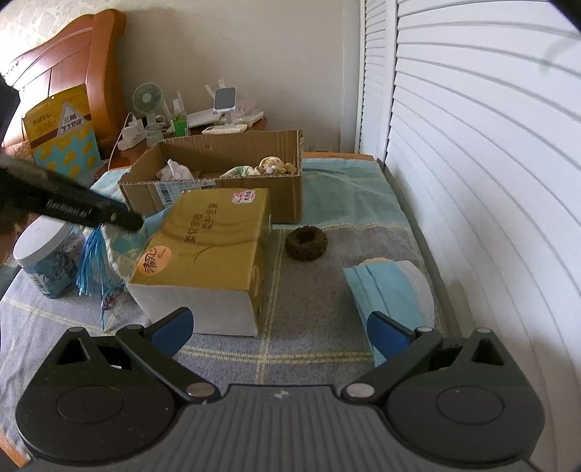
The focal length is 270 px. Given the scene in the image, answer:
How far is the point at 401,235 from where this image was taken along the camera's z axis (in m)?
0.280

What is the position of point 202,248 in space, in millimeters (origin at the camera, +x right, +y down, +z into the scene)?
(-60, -1, 199)

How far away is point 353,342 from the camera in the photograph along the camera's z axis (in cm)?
19.5

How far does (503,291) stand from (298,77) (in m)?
0.922

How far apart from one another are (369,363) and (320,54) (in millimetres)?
940

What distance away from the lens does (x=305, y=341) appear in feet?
0.660

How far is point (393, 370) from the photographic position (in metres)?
0.063

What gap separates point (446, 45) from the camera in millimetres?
180

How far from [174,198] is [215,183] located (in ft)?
0.192

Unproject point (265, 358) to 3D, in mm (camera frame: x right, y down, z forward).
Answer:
(-12, 82, 194)

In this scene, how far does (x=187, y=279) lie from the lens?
178 mm

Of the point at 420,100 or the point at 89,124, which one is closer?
the point at 420,100

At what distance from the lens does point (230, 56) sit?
2.512 ft

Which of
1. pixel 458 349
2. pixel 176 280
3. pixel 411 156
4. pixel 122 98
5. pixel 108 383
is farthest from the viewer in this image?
pixel 122 98

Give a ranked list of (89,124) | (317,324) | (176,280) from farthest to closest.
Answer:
(89,124) > (317,324) > (176,280)

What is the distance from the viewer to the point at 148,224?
25.0 centimetres

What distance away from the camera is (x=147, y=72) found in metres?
0.786

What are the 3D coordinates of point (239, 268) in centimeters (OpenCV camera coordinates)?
(-2.9, 1.3, 18.4)

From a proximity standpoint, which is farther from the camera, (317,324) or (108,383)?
(317,324)

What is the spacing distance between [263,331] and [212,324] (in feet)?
0.134

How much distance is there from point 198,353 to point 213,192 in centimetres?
15.3

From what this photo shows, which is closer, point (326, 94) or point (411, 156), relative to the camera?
point (411, 156)

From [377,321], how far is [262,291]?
0.400 feet
